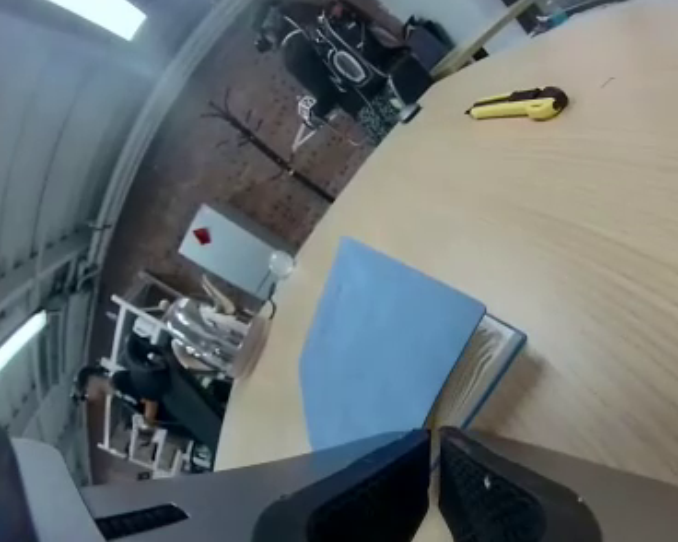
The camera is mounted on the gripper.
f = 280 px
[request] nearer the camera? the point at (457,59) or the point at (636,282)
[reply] point at (636,282)
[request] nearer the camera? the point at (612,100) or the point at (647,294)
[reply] point at (647,294)
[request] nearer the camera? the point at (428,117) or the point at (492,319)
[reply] point at (492,319)
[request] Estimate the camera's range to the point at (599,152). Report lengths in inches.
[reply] 4.0
